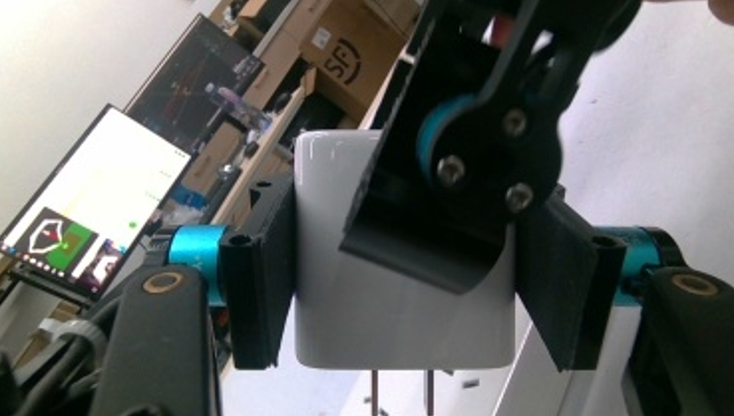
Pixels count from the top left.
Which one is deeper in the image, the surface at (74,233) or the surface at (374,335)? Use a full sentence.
Between the surface at (374,335) and the surface at (74,233), the object deeper in the scene is the surface at (74,233).
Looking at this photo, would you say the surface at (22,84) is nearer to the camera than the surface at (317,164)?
nope
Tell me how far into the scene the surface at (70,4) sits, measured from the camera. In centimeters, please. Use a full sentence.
The camera sees the surface at (70,4) at a depth of 228 centimetres.
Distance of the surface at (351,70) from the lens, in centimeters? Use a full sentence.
The camera is separated from the surface at (351,70) by 255 centimetres.
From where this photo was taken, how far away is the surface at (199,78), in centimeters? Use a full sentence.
Along the camera's viewing axis, the surface at (199,78) is 174 centimetres out.
